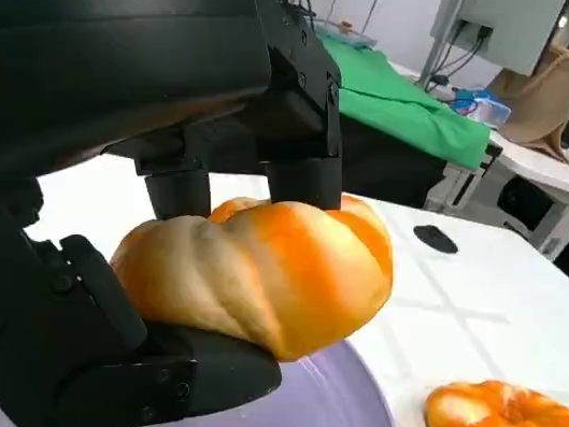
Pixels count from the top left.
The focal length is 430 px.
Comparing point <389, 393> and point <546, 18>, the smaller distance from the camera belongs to point <389, 393>.
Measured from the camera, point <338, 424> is 10 in away.
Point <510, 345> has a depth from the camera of 15 in.
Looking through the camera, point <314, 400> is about 10 in away.
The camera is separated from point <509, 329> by 16 in.
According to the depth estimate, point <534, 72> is 40 in from the camera.
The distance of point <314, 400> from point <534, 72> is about 41 in.
